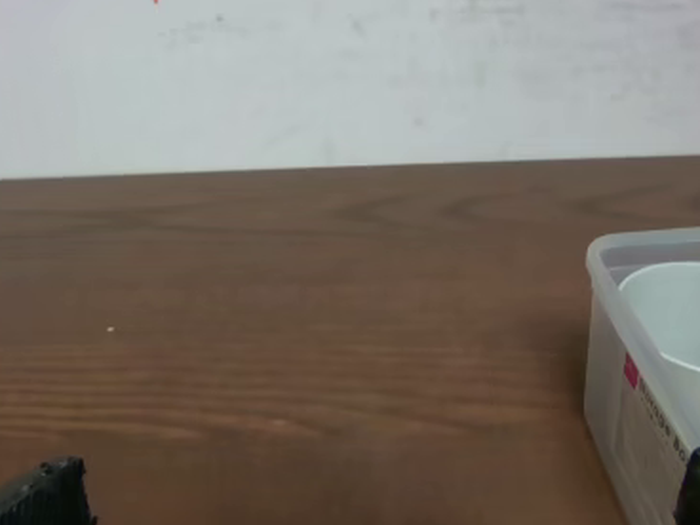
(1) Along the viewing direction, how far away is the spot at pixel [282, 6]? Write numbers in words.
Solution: Fifty-three centimetres.
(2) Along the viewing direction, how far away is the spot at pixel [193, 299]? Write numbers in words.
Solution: Forty-four centimetres.
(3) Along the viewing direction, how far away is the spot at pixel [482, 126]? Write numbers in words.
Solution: Fifty-eight centimetres.
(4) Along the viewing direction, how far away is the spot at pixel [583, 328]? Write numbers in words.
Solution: Thirty-eight centimetres.
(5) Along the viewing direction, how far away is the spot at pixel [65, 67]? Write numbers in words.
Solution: Fifty-seven centimetres.
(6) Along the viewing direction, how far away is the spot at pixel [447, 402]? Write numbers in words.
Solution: Thirty-three centimetres.
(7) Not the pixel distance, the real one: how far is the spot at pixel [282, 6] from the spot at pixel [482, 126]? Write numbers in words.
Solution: Twenty-one centimetres.
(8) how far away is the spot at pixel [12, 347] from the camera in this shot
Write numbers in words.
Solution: Forty centimetres.
